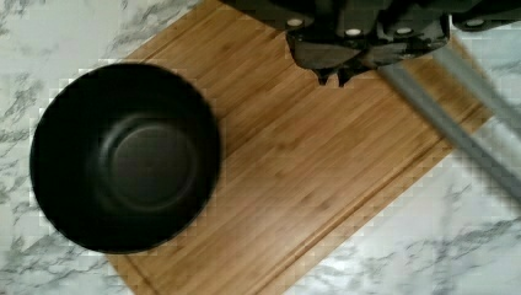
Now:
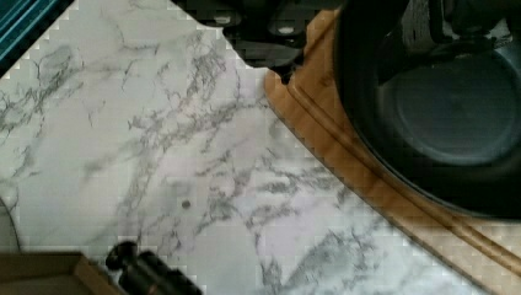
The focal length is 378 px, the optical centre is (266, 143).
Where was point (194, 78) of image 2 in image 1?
[13, 103]
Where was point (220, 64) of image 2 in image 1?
[32, 98]
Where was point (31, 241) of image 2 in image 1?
out of view
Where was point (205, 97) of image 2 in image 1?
[16, 119]
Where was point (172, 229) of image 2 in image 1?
out of view
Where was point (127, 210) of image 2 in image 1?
out of view
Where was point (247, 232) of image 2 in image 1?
[11, 217]
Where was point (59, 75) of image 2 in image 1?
out of view
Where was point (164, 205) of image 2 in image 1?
out of view
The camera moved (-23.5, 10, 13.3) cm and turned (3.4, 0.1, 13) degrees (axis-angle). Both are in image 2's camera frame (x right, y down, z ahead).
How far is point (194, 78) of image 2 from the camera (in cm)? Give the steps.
In image 1: (13, 103)
Lens distortion: small
Without the rotation = (13, 103) rotated by (-3.4, -0.1, -13) degrees = (12, 183)
Parallax in x = 12 - 194 = -182 px
Pixels from centre = 12 - 266 = -254 px
Depth = (focal length × move right - pixels from centre × move ahead) / parallax = (378 × (-23.5) - (-254) × 13.3) / (-182) = (-8883 - (-3378.2)) / (-182) = -5504.8 / (-182) = 30.2 cm
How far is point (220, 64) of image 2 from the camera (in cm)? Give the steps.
In image 1: (32, 98)
Lens distortion: small
Without the rotation = (32, 98) rotated by (-3.4, -0.1, -13) degrees = (30, 174)
Parallax in x = 30 - 220 = -190 px
Pixels from centre = 30 - 266 = -236 px
Depth = (focal length × move right - pixels from centre × move ahead) / parallax = (378 × (-23.5) - (-236) × 13.3) / (-190) = (-8883 - (-3138.8)) / (-190) = -5744.2 / (-190) = 30.2 cm
